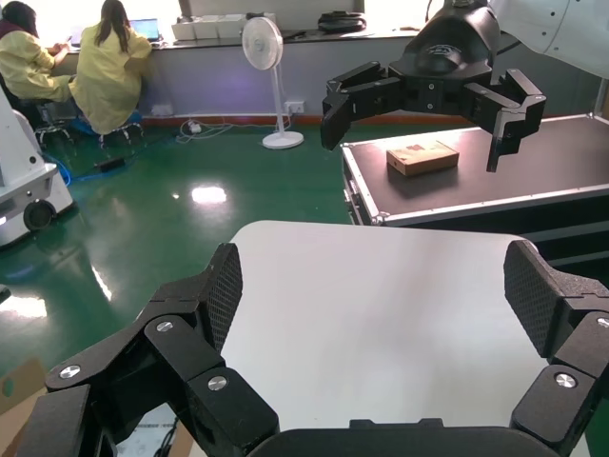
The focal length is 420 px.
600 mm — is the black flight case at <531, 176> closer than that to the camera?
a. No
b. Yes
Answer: a.
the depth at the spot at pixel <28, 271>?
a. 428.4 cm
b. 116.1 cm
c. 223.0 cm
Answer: c.
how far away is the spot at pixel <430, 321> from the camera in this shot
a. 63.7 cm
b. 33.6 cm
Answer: a.
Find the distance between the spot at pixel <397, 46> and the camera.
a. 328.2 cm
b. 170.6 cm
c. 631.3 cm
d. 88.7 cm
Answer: a.
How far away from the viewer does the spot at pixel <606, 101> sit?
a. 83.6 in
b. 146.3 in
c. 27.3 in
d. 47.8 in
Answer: a.
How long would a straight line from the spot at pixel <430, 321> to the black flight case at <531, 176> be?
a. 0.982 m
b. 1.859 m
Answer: a.
